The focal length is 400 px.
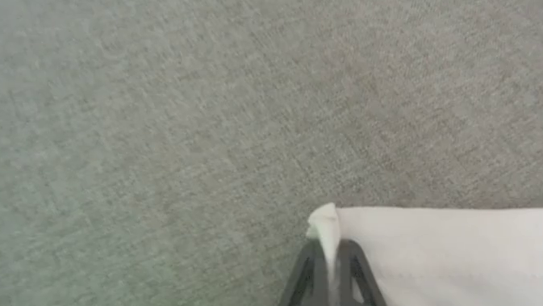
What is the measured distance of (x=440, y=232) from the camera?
99mm

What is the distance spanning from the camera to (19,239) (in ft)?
0.357

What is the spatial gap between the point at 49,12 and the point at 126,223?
7.3 centimetres

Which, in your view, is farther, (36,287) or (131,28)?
(131,28)

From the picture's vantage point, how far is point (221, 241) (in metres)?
0.104

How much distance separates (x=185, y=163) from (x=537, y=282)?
0.099 m

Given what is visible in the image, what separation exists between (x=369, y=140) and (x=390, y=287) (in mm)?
41

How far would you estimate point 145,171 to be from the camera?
0.112 m

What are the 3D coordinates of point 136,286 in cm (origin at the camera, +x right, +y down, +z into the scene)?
(-3.3, 3.3, 10.2)

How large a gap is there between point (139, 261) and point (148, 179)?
0.069 feet

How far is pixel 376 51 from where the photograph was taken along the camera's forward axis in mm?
122

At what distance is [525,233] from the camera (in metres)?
0.097

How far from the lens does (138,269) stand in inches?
4.06

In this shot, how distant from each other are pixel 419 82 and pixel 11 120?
0.114m

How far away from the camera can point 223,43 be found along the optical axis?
0.414ft

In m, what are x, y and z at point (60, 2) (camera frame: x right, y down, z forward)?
(-0.063, -0.045, 0.138)

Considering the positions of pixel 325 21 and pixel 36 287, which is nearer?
pixel 36 287

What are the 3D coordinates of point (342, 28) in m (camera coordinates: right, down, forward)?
(0.022, -0.038, 0.126)

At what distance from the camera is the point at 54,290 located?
0.338 ft

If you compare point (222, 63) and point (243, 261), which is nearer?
point (243, 261)
